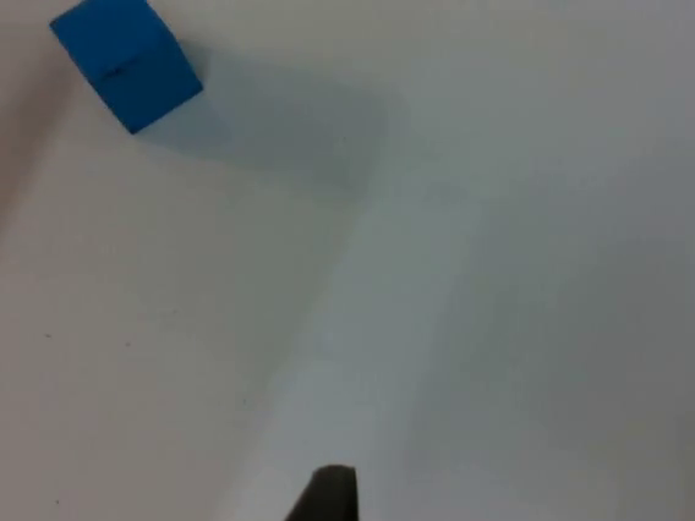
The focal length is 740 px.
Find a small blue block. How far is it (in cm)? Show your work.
Pixel: (120, 45)
Edge pixels: (89, 81), (167, 28)
Apparent span = √((167 - 89)² + (81 - 28)²) = 94 px
True span ≈ 4.8 cm
Distance = focal length · true span / apparent span = 740 · 4.8 / 94 = 37.8 cm
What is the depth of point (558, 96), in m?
0.408
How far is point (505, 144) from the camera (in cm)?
40.0
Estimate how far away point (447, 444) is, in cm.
34.7
